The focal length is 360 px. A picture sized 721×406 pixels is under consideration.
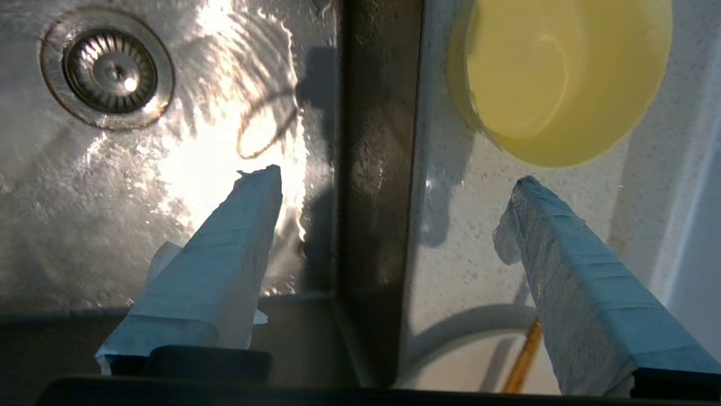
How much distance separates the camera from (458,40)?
0.665ft

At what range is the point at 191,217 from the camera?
422 mm

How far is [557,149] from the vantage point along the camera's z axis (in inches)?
8.57

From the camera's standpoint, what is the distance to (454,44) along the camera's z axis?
8.14 inches

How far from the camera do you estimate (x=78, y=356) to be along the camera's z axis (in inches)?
14.44

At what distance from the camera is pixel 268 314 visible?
43.7cm

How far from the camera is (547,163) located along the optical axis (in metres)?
0.206

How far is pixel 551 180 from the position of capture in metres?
0.253
